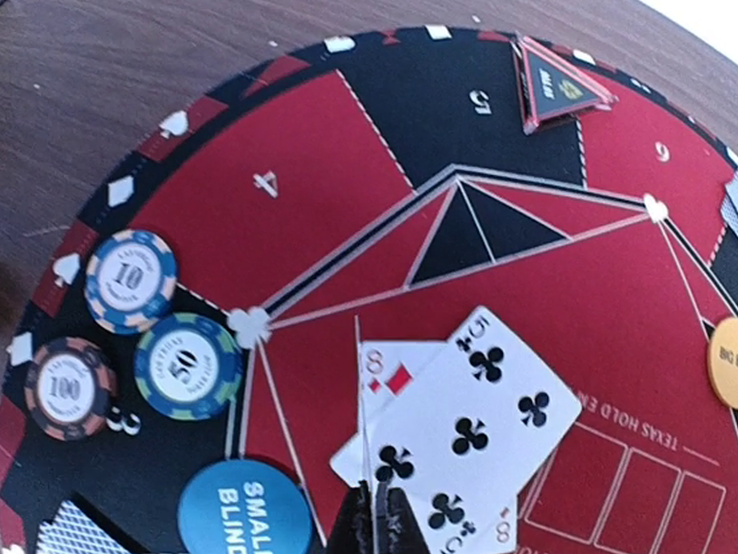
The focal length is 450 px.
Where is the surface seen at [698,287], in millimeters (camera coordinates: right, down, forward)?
(173, 7, 194)

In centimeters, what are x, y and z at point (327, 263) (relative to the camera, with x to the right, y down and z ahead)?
(-1.6, -0.5, 17.9)

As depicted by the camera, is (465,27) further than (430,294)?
Yes

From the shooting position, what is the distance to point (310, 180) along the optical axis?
0.625ft

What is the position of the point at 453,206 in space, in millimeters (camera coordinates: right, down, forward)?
(37, -31, 193)

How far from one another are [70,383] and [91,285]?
41mm

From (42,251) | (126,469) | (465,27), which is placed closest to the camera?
(126,469)

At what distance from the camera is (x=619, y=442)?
167 millimetres

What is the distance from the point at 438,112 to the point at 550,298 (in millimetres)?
102

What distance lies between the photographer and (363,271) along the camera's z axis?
0.180m

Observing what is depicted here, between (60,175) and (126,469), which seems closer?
(126,469)

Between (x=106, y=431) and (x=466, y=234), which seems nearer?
(x=106, y=431)

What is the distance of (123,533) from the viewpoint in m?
0.138

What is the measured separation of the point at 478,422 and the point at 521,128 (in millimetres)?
143

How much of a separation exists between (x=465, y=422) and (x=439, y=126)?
134mm

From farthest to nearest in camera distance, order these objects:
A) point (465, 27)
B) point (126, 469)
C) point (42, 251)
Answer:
point (465, 27), point (42, 251), point (126, 469)

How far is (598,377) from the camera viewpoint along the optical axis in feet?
0.574

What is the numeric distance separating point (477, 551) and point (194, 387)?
123 mm

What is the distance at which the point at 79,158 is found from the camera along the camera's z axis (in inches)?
7.34

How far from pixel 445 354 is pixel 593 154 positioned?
0.444 ft

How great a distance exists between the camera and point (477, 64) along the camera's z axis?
8.75 inches

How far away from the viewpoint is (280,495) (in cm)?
14.7

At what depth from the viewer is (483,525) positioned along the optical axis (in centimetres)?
15.2
